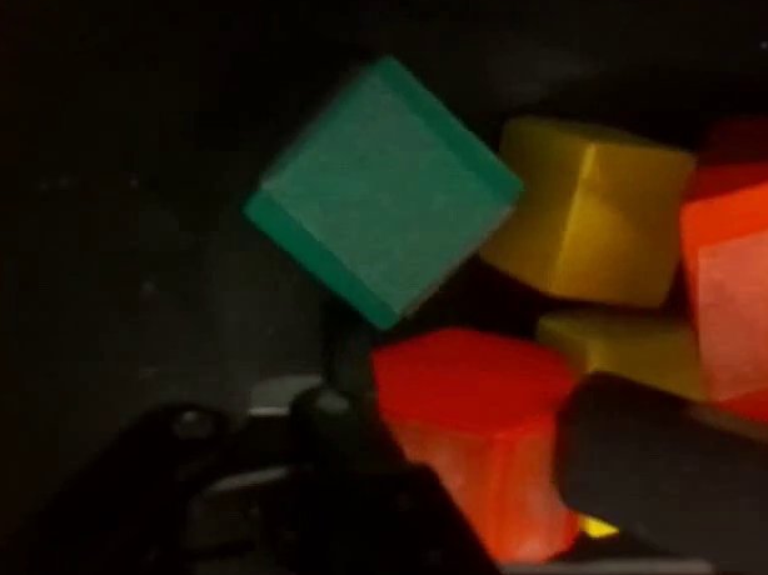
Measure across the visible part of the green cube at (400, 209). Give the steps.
Real span ≈ 3.4 cm
Opposite edges: (308, 126), (459, 262)
Span in the image = √((459 − 308)² + (262 − 126)²) = 203 px
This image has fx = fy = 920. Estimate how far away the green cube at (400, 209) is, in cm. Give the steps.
Depth = focal length × real span / span in the image = 920 × 3.4 / 203 = 15.4 cm
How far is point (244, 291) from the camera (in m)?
0.177
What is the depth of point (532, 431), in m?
0.143
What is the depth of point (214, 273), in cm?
17.4
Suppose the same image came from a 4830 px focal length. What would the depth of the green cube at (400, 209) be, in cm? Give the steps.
Depth = focal length × real span / span in the image = 4830 × 3.4 / 203 = 80.9 cm
